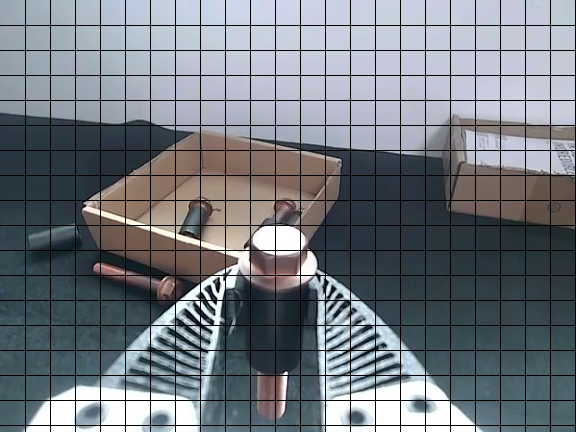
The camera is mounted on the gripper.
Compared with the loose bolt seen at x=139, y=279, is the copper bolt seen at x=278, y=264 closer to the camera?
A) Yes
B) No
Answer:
A
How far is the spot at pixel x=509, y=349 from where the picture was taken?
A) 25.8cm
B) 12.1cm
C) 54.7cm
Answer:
A
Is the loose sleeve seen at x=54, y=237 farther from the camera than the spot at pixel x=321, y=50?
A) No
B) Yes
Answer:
A
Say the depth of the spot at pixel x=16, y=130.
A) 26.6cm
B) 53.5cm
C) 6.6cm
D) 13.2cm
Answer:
B
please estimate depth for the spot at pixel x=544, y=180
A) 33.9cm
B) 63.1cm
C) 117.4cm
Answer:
A
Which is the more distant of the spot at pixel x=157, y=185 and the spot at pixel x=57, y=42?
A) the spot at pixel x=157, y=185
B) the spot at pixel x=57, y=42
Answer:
B
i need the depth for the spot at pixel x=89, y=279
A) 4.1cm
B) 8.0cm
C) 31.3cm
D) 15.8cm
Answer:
C
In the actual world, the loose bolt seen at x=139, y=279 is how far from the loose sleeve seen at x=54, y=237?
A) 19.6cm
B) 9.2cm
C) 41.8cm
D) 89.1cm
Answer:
B
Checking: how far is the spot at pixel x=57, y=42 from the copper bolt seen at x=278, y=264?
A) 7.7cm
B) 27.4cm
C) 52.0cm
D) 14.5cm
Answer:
C
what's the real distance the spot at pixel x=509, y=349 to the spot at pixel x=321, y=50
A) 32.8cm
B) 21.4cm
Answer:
A
